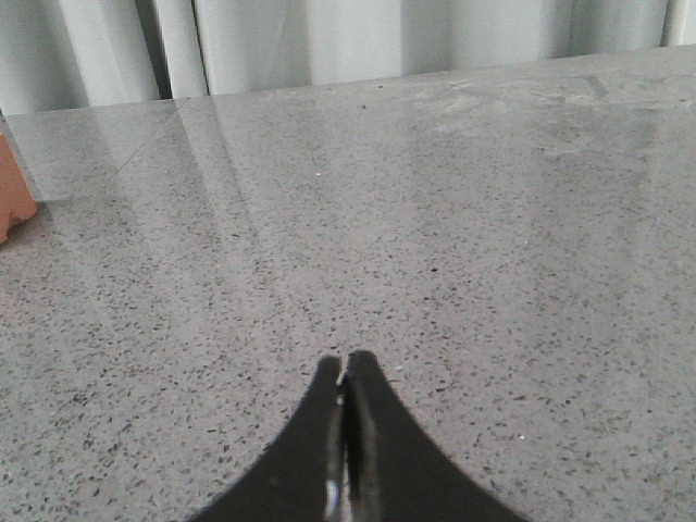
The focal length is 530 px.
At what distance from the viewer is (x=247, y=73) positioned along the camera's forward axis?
0.634 m

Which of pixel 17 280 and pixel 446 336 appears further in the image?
pixel 17 280

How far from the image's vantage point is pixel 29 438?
204 millimetres

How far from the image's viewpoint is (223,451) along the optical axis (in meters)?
0.189

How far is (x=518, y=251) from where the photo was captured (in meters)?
0.280

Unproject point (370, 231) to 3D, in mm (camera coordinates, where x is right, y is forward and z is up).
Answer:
(15, 315, 10)

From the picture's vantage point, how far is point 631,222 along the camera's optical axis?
293mm

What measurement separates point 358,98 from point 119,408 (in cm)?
43.2

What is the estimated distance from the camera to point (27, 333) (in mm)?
263

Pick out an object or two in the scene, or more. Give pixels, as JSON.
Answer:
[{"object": "orange cube", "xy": [13, 196]}]

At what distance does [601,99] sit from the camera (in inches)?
18.81

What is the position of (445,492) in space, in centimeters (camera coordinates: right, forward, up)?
(1.2, 6.6, -3.0)

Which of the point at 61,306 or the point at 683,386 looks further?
the point at 61,306

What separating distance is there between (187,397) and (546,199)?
23.5 cm

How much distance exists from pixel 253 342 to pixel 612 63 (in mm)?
530

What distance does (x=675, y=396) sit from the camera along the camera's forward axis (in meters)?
0.190

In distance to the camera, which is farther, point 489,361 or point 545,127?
point 545,127

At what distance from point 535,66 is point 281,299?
478 millimetres
